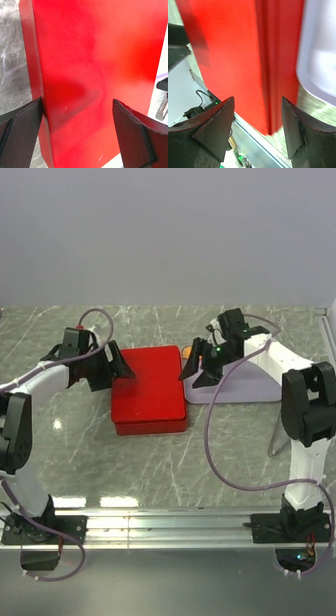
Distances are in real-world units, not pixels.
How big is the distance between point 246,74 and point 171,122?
2.877ft

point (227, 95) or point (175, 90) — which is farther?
point (175, 90)

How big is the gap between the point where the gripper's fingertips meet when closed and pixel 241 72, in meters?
0.045

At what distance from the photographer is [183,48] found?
0.683 feet

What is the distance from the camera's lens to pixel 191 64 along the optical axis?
67.8 centimetres

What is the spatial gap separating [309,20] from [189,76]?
0.767 m

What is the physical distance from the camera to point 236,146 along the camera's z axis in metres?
0.925

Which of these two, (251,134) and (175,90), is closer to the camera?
(251,134)

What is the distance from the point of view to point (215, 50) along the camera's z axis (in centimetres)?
20.0

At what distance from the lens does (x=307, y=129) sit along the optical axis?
6.5 centimetres

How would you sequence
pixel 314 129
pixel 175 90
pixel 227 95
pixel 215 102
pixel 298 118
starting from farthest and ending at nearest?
pixel 175 90
pixel 215 102
pixel 227 95
pixel 298 118
pixel 314 129

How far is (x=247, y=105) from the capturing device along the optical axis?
0.695 ft

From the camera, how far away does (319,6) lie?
13.0 centimetres

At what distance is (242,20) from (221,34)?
0.050 metres

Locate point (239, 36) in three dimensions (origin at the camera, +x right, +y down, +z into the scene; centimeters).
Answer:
(-1.3, -4.8, 14.2)

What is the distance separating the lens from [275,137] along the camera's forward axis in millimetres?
379

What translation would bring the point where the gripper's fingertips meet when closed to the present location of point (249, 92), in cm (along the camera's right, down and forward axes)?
(-0.9, -0.7, 3.6)

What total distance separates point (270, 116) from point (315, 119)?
4.28 inches

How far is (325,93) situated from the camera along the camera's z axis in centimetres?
17.2

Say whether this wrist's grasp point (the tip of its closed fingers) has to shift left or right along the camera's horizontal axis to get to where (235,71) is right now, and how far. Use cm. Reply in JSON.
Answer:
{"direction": "left", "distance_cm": 2.8}

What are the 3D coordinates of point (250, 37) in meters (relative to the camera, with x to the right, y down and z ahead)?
(-0.002, -0.044, 0.128)

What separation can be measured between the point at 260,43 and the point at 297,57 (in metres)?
0.071

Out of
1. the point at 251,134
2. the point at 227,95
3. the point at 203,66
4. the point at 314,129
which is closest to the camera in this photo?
the point at 314,129

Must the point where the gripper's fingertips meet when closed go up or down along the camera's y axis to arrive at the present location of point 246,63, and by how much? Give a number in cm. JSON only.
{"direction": "up", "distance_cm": 4.1}

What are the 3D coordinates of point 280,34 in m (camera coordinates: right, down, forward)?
(0.028, -0.049, 0.133)

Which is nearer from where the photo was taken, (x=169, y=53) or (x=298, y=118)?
(x=298, y=118)

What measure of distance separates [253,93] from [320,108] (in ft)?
0.350
